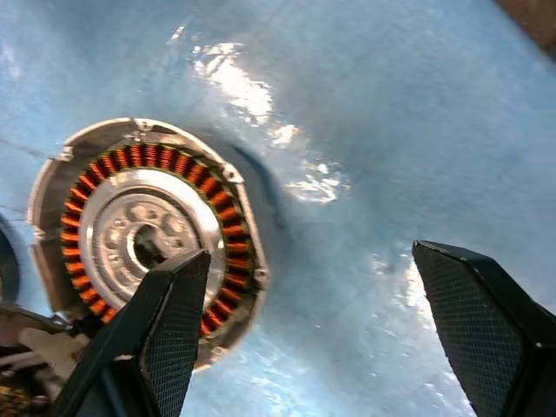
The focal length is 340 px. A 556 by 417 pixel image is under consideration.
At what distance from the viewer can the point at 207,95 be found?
0.15 meters

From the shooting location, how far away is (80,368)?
0.06 m

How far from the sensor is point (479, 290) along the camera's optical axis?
0.236 ft

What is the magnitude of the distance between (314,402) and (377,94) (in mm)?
133

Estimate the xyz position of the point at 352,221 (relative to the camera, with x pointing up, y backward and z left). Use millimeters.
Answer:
(-4, -135, -29)

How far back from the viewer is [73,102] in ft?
0.56

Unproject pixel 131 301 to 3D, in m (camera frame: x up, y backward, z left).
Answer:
(-0.019, -0.071, 0.031)

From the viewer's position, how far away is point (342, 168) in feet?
0.44

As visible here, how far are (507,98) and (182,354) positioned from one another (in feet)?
0.42

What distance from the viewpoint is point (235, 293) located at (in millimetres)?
125

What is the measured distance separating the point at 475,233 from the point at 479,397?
0.223 ft

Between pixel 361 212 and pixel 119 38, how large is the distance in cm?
13.7

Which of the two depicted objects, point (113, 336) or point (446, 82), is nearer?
point (113, 336)

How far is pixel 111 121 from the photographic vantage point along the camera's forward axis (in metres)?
0.12

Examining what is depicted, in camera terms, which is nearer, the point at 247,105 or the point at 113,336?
the point at 113,336

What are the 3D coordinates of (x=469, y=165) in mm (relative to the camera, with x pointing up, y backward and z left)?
(17, -122, -68)

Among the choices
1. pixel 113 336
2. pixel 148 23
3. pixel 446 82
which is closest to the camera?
pixel 113 336

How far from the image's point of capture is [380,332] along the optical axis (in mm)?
139

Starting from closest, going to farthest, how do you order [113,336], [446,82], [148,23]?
1. [113,336]
2. [446,82]
3. [148,23]

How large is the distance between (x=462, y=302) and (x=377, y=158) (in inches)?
2.63

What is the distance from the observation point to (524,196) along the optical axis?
11.9 centimetres

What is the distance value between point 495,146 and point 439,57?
0.122 ft

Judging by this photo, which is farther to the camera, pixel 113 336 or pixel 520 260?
pixel 520 260
